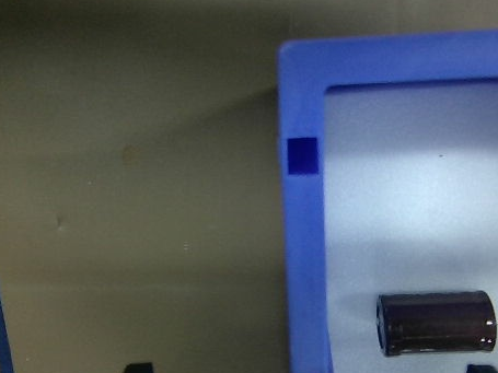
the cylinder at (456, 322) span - 5.4 centimetres
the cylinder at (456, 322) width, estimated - 2.8 centimetres
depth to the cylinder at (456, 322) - 23.7 centimetres
